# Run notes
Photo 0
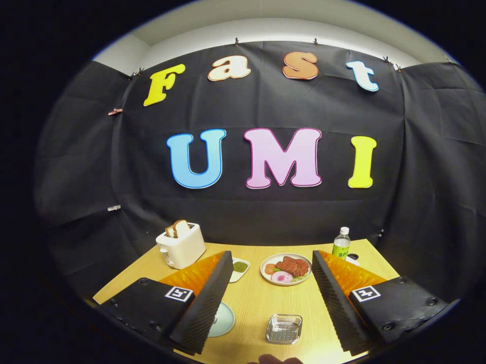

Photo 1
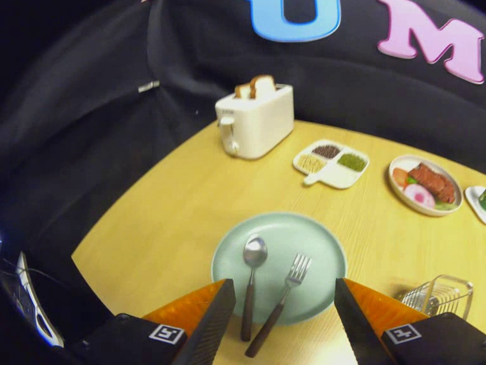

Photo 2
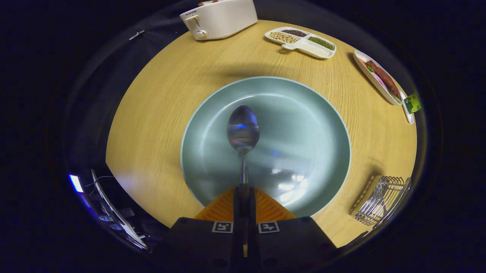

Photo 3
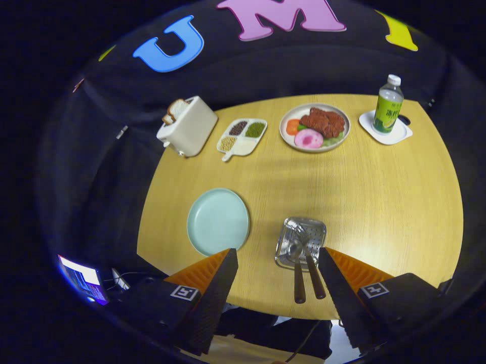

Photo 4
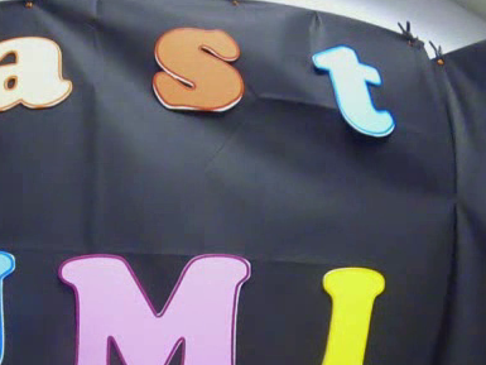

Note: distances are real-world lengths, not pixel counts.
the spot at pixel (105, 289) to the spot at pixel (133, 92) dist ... 472 millimeters
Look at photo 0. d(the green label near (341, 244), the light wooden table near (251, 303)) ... 374 millimeters
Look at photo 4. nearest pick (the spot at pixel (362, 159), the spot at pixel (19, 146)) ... the spot at pixel (19, 146)
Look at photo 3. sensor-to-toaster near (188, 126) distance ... 547 millimeters
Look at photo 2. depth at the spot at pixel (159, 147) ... 177 millimeters
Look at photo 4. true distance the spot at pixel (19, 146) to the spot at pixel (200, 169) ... 362 millimeters
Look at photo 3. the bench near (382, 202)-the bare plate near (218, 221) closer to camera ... the bench
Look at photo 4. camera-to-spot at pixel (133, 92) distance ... 848 millimeters
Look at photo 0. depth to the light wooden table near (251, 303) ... 390 millimeters
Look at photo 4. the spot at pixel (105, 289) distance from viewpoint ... 695 millimeters
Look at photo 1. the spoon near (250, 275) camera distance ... 286 millimeters
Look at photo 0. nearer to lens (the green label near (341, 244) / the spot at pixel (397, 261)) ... the green label near (341, 244)
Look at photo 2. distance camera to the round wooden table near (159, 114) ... 188 millimeters
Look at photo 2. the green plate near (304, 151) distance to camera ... 143 millimeters
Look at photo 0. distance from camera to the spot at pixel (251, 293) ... 445 millimeters
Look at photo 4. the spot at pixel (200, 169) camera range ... 825 millimeters
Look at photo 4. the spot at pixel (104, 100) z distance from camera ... 821 millimeters
